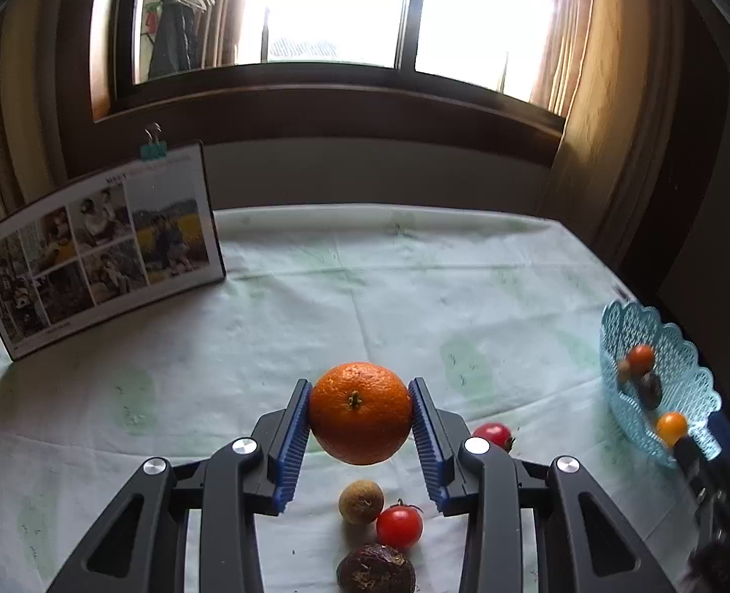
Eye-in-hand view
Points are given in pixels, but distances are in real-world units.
The estimated distance from the point at [350, 116] to the point at [458, 526] is 68.0 cm.
Along the camera's viewing axis, the point at [350, 116] is 57.7 cm out.
The depth of the point at [458, 526] is 15.0 cm.
Depth-wise, the point at [584, 175] exceeds the point at [162, 513] by 63.1 cm.
Of the two, the point at [586, 114] and the point at [535, 385], the farther is the point at [586, 114].
The point at [586, 114] and the point at [584, 175] sit about 18.5 cm from each other.
Looking through the camera, the point at [298, 278] is about 31.3 cm away.
The segment joining the point at [298, 278] and the point at [162, 513] has a length of 27.6 cm.
